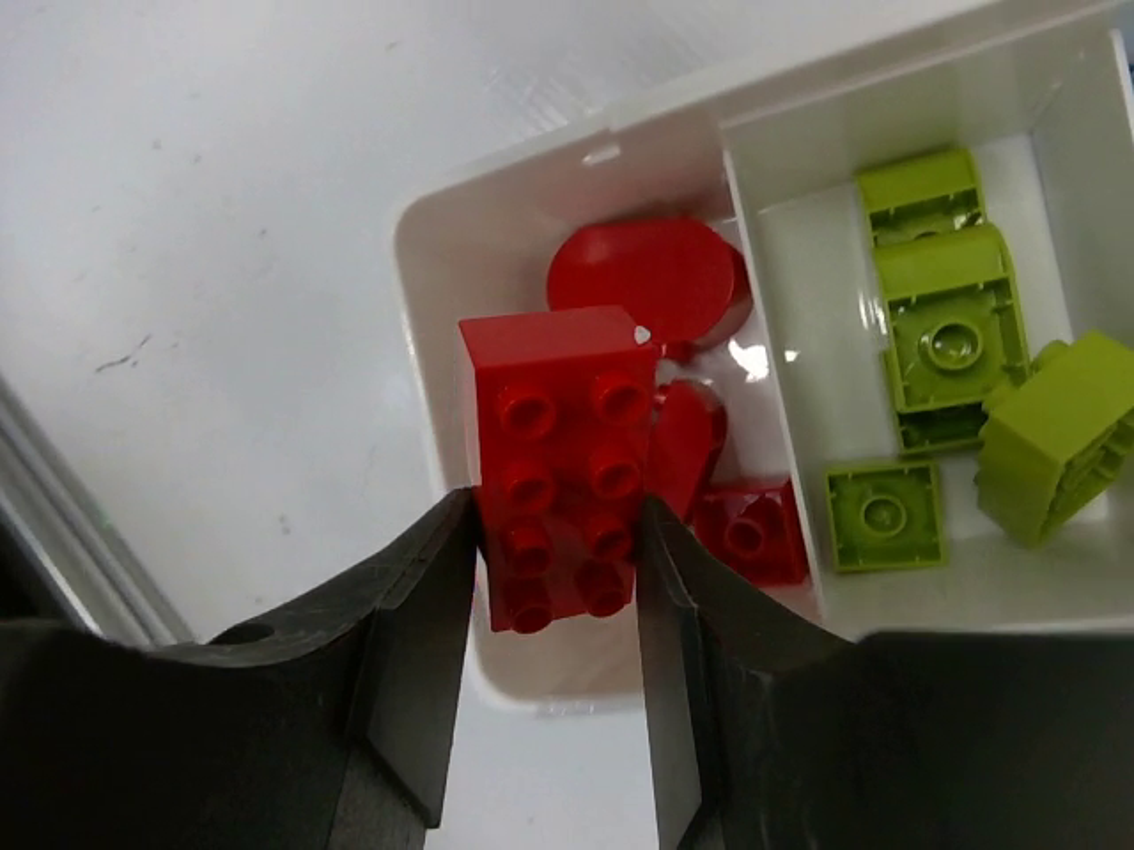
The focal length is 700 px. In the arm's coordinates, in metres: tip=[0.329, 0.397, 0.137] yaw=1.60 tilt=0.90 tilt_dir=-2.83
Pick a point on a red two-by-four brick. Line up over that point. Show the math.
Red two-by-four brick: pixel (559, 443)
Where the gripper would land: (555, 509)
Offset right in the image ≈ 0.010 m
Offset up in the image ≈ 0.016 m
Image right, in the arm's axes = (cos(yaw), sin(yaw)) = (cos(1.60), sin(1.60)) = (-0.029, 1.000)
Image up, in the arm's axes = (-sin(yaw), cos(yaw)) = (-1.000, -0.029)
Move = offset right × image right + offset up × image up = 0.010 × (-0.029, 1.000) + 0.016 × (-1.000, -0.029) = (-0.016, 0.010) m
New position = tip + move = (0.329, 0.397) + (-0.016, 0.010) = (0.313, 0.407) m
Distance to move = √((-0.016)² + 0.010²) = 0.019 m
Lined up before moving (within 0.02 m)? 0.019 < 0.02, so yes
